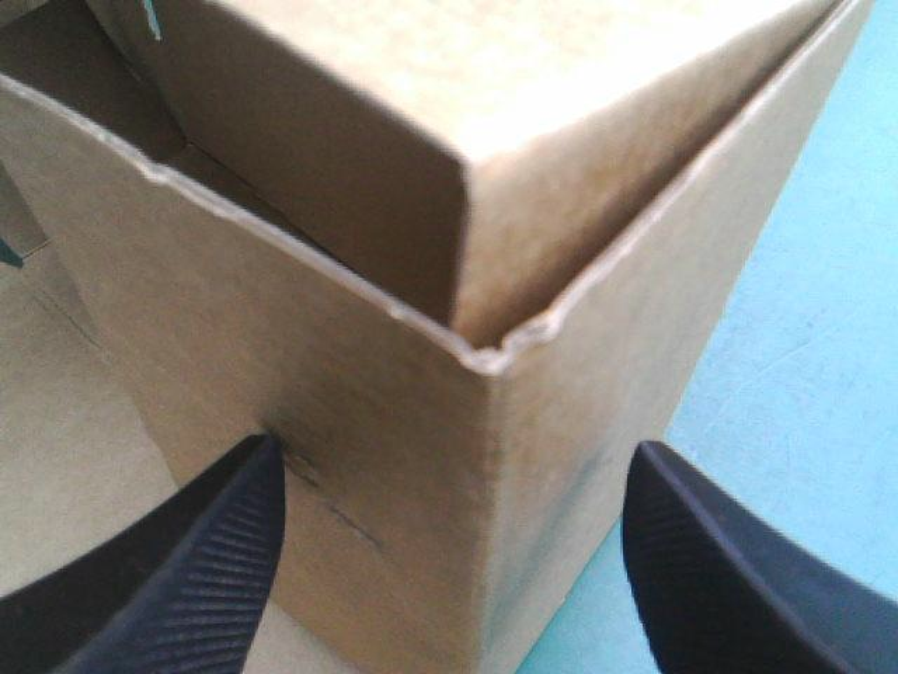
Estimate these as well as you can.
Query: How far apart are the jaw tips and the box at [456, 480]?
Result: 3.5 cm
